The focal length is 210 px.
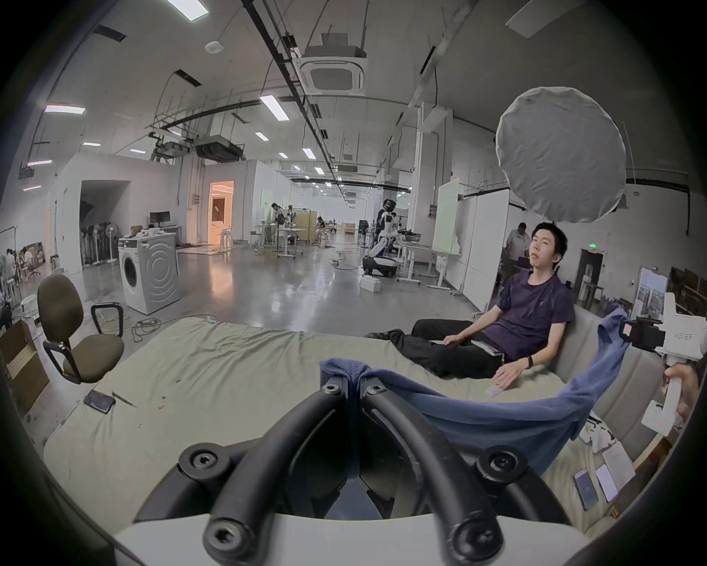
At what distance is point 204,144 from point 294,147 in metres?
3.172

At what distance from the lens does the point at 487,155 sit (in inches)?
208.40

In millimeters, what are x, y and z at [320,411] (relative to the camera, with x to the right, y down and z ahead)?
(-14, 51, 74)

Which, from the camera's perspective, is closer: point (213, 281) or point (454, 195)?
point (213, 281)

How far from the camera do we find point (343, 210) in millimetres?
7133

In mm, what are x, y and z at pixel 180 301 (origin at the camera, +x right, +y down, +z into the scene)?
(-2189, 223, 2059)

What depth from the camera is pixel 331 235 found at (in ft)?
22.622

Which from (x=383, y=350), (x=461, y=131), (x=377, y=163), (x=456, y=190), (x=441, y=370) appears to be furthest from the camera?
(x=377, y=163)

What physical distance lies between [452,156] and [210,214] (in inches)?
321.27

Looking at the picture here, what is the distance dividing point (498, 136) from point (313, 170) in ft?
23.997

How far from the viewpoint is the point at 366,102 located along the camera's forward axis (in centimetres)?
469.2

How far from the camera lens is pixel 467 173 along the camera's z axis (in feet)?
17.753

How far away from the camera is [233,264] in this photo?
414.8 cm

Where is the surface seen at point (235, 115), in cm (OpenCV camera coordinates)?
(-366.8, -525.0, 442.3)

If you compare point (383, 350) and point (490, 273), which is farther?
point (490, 273)

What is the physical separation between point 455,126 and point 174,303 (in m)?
8.112

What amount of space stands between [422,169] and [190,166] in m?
7.356

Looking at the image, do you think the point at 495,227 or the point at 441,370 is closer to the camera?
the point at 441,370

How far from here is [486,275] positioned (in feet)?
8.876

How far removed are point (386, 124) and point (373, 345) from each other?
23.804 feet

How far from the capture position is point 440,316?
253.8 centimetres

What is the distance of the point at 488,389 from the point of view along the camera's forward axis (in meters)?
0.656

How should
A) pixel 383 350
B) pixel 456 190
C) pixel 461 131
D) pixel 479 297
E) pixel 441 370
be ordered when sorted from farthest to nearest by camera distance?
pixel 461 131
pixel 456 190
pixel 479 297
pixel 383 350
pixel 441 370
